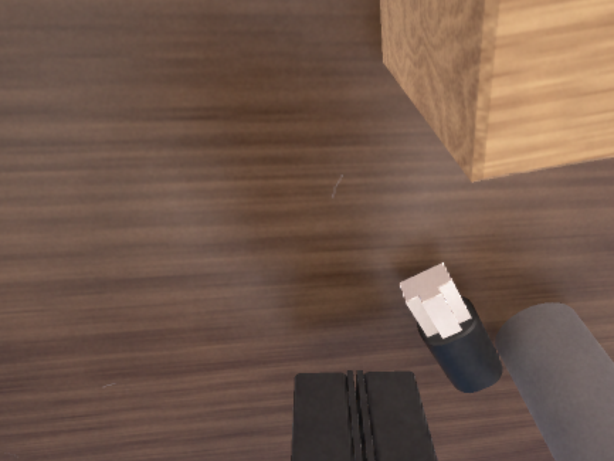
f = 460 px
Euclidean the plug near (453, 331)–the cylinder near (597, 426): 3.5 cm
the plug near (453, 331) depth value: 10.9 cm
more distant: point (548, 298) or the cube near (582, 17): point (548, 298)
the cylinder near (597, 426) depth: 9.8 cm
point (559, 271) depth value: 11.8 cm
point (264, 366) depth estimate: 12.9 cm
